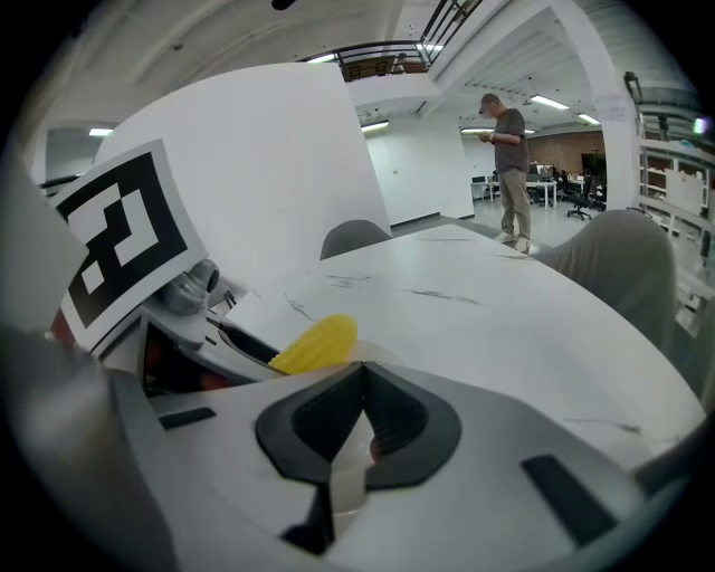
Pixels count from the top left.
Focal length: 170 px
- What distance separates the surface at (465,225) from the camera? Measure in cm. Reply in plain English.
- The surface at (465,225) appears at a camera distance of 284.3 cm.
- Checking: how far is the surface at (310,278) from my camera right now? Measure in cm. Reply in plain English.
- The depth of the surface at (310,278) is 42.8 cm.
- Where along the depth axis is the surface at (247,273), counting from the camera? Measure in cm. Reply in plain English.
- The surface at (247,273) is at a depth of 140.8 cm.
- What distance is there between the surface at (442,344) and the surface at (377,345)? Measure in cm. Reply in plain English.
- The surface at (442,344) and the surface at (377,345) sit about 6.8 cm from each other.
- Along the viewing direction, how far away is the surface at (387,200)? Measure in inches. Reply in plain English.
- Looking through the camera, the surface at (387,200) is about 148.2 in away.
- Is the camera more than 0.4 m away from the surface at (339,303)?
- no
